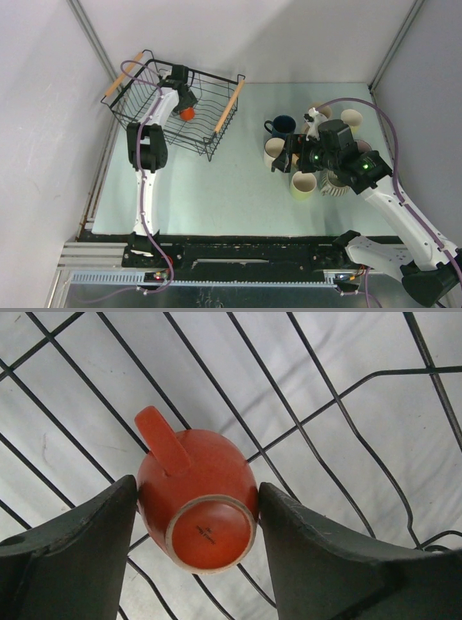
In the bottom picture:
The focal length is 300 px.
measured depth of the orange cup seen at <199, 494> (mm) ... 115
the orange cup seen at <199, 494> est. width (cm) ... 5.4
